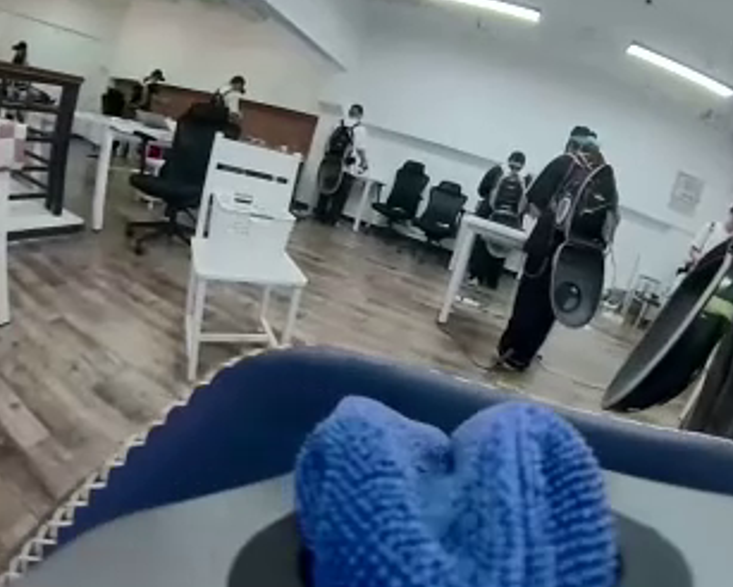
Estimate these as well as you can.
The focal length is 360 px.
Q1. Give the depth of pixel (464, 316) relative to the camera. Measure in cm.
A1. 275 cm

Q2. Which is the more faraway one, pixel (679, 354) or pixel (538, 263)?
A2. pixel (538, 263)

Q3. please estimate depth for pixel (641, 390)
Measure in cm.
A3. 54 cm

